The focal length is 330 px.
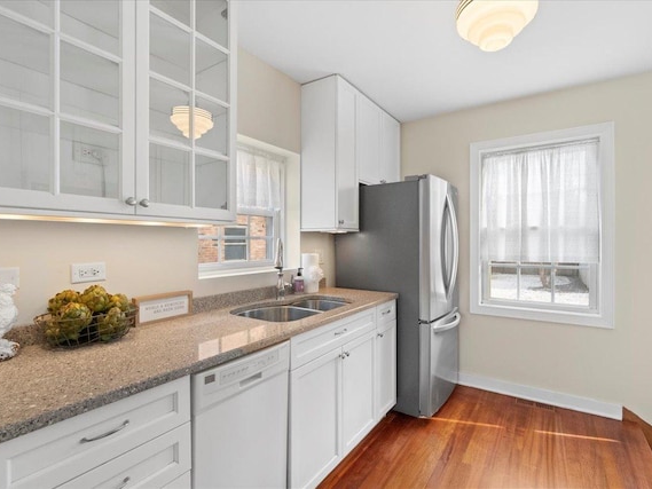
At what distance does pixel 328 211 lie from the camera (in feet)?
8.30

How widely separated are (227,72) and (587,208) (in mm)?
2808

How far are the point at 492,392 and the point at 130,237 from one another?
3082 millimetres

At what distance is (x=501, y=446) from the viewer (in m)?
2.18

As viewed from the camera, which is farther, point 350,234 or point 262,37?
point 350,234

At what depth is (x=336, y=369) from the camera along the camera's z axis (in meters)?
1.87

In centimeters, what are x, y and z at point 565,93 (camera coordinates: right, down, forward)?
(195, -123, 269)

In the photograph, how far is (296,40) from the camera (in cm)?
209

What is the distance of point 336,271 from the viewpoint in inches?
117

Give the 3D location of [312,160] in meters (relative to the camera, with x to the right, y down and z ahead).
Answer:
(-0.11, -0.66, 2.63)

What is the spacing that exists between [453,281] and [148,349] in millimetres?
2344

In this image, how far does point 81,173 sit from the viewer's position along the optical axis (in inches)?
46.8

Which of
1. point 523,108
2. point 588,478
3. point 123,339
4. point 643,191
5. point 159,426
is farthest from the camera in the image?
point 523,108

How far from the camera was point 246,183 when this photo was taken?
94.4 inches

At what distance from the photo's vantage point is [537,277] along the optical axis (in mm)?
2876

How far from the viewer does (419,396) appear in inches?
98.0

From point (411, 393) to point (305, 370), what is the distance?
1267mm

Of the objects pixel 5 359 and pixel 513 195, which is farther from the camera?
pixel 513 195

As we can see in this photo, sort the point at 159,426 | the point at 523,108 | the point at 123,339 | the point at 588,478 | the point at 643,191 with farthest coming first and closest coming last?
the point at 523,108
the point at 643,191
the point at 588,478
the point at 123,339
the point at 159,426

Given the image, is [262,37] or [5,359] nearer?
[5,359]

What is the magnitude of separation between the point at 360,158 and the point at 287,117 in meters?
0.67

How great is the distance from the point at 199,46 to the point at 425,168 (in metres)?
2.40

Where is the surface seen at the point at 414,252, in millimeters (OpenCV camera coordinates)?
(664, 60, 2505)
